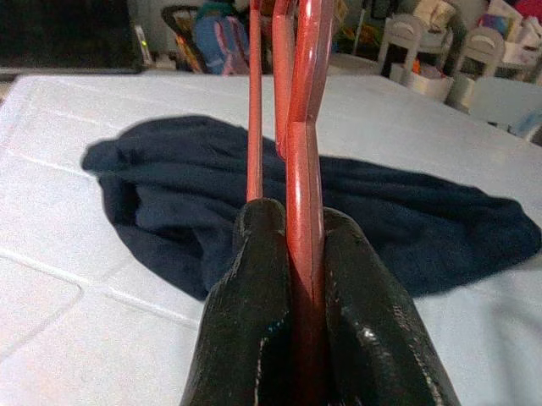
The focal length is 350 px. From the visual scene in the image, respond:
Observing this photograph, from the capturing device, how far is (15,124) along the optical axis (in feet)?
1.483

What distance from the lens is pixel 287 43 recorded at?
123mm

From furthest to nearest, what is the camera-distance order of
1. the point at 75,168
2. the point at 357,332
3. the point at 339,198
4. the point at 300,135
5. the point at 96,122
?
1. the point at 96,122
2. the point at 75,168
3. the point at 339,198
4. the point at 300,135
5. the point at 357,332

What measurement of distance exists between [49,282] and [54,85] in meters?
0.486

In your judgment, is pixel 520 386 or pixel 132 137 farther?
pixel 132 137

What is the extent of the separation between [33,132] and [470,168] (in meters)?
0.589

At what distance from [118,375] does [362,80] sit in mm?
850

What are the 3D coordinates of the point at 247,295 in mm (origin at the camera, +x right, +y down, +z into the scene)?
(-4, 16, 60)

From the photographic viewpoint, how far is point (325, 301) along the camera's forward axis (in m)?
0.069

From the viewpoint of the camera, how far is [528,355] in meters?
0.237

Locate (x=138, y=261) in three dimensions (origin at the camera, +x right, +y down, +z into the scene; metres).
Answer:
(-0.106, 0.047, 0.271)

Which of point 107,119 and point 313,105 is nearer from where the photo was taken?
point 313,105

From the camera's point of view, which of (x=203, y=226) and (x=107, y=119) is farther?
(x=107, y=119)

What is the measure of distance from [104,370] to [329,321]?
0.191 m

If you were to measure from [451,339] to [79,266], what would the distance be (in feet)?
0.917

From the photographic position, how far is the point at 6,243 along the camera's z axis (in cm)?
27.4

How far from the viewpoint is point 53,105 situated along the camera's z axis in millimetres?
522

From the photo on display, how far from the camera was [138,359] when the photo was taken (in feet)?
0.678

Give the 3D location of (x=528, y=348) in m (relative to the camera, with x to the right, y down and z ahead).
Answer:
(0.180, 0.103, 0.241)

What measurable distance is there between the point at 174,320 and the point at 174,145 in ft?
0.529

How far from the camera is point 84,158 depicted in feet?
1.214

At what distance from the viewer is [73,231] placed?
293mm

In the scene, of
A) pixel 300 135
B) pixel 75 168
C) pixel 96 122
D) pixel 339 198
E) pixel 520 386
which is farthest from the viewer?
pixel 96 122
